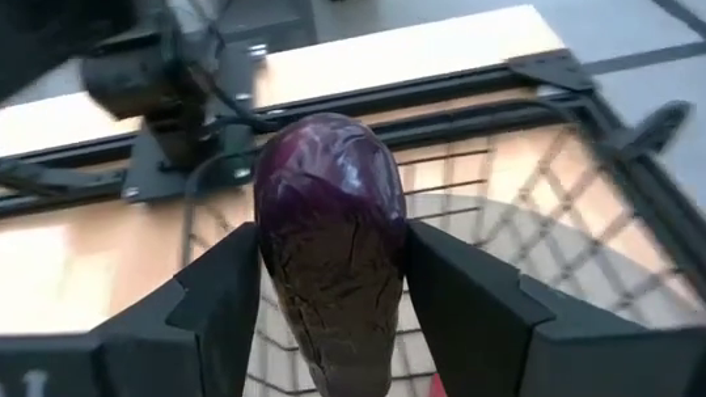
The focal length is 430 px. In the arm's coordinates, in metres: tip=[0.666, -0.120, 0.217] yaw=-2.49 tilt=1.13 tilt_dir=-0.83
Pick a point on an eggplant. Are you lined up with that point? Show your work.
Eggplant: pixel (326, 189)
Spot straight below the gripper: (338, 240)
Error right in the picture ≈ 0.000 m
Error up in the picture ≈ -0.009 m, ignoring height (the point only appears above the landing spot because of the viewpoint)
Picture right, in the arm's axes = (cos(yaw), sin(yaw)) = (cos(-2.49), sin(-2.49)) = (-0.795, -0.606)
Picture up, in the arm's axes = (-sin(yaw), cos(yaw)) = (0.606, -0.795)
Move = error right · picture right + error up · picture up = 0.000 · (-0.795, -0.606) + (-0.009) · (0.606, -0.795) = (-0.005, 0.007) m
Target = tip + move = (0.666, -0.120) + (-0.005, 0.007) = (0.661, -0.113) m
Length of the move = √((-0.005)² + 0.007²) = 0.009 m
Lined up (within 0.02 m)? 0.009 < 0.02, so yes
